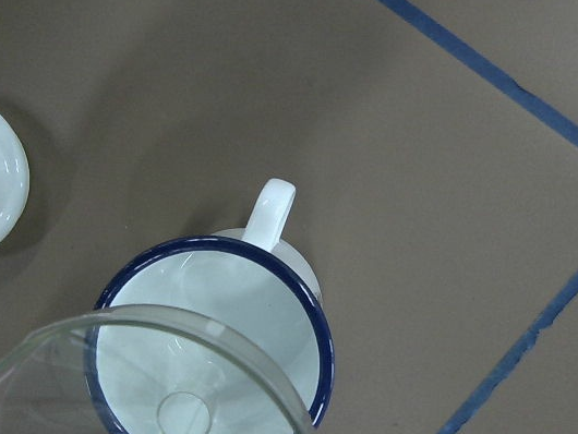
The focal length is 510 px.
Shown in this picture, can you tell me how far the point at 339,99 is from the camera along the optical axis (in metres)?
0.30

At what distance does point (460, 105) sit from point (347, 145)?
69 millimetres

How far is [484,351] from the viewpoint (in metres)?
0.31

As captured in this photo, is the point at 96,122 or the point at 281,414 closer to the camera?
the point at 281,414

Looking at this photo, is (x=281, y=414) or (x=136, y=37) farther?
(x=136, y=37)

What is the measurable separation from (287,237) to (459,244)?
4.05 inches

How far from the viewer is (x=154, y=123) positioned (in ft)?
1.02

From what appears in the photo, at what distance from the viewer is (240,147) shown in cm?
30.8

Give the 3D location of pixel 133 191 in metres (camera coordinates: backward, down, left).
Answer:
(-0.316, -0.016, 0.097)

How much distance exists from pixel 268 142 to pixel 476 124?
122 mm

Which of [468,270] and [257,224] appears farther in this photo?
[468,270]

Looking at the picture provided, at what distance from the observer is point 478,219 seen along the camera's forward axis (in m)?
0.30

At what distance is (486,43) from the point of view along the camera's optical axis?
0.957 feet

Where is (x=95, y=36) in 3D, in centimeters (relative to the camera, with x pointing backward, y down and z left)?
(-31.0, -11.1, 11.9)

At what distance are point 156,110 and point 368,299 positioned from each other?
0.571ft

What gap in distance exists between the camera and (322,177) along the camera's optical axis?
1.003 ft

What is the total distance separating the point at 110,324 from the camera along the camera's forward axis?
19.6 centimetres
